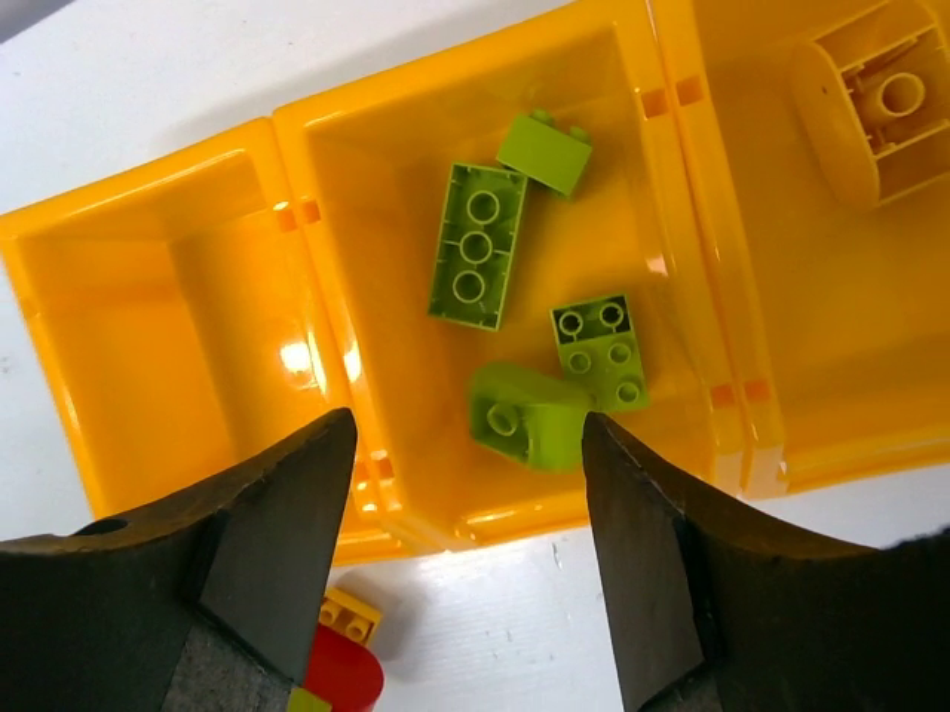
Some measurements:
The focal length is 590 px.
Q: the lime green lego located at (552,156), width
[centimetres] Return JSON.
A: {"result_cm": 1.9}
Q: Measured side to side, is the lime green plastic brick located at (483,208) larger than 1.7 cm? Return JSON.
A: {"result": true}
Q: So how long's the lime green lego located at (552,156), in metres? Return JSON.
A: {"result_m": 0.031}
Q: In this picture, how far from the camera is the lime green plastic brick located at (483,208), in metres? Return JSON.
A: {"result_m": 0.235}
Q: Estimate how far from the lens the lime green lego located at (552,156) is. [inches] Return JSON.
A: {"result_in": 8.2}
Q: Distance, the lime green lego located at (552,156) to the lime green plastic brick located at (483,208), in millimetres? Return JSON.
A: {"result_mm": 38}
